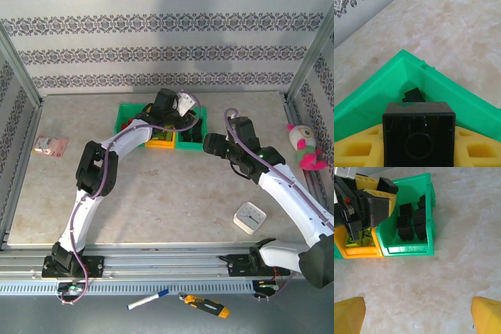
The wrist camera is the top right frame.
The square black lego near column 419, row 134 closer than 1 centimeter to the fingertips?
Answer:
No
